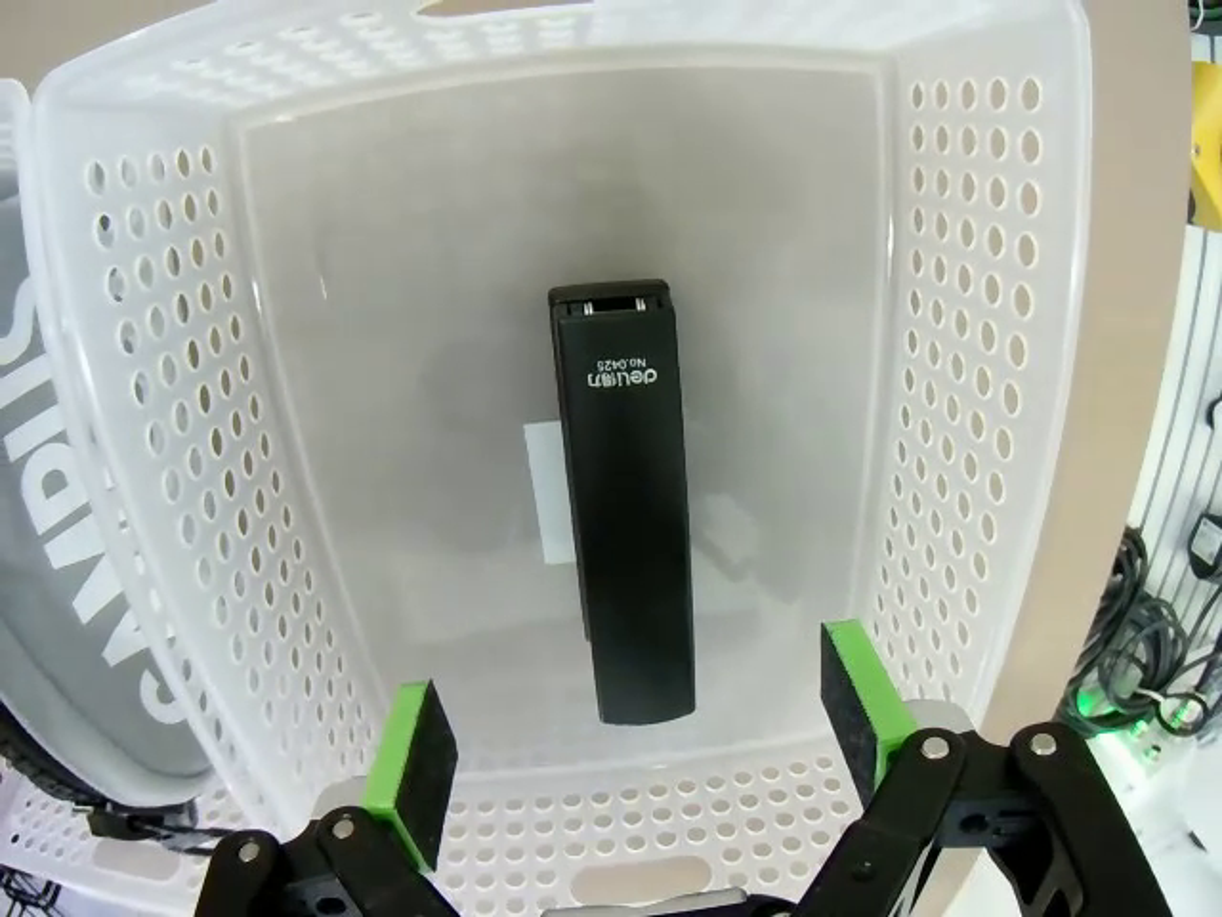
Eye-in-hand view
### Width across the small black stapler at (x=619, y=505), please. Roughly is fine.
about 3 centimeters

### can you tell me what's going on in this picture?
a robot gripper with two green-edged fingers is reaching over a white plastic basket that has a black deli stapler lying in it.

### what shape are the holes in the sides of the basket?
they're small ovals.

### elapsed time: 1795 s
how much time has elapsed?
1795 seconds have elapsed.

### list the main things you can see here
stapler, plastic baskets, gripper fingers, cables, grey bag with white lettering

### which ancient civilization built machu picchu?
the inca built machu picchu.

